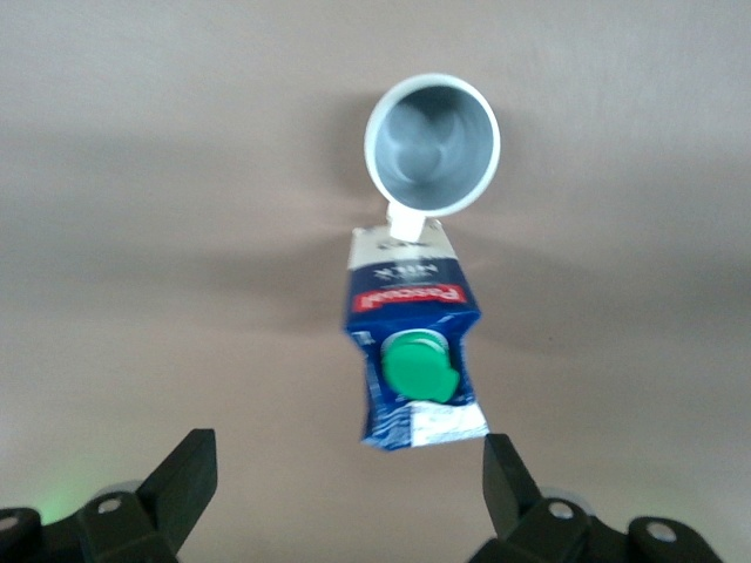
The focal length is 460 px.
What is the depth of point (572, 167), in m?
0.370
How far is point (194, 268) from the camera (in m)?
0.403
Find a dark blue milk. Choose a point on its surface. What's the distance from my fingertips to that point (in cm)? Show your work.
Where the fingertips would meet: at (350, 458), depth: about 16.4 cm
Dark blue milk: at (413, 352), depth: about 22.5 cm
Ahead = object depth - fingertip depth = 22.5 - 16.4 = 6.1 cm
Right of the fingertips: about 2.7 cm
Down from the fingertips: about -3.0 cm
Total distance = sqrt(ahead^2 + right^2 + down^2) = sqrt(6.1^2 + 2.7^2 + (-3.0)^2) = 7.3 cm
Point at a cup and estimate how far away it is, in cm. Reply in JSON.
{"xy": [431, 129], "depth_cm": 35.3}
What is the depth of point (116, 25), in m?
0.334
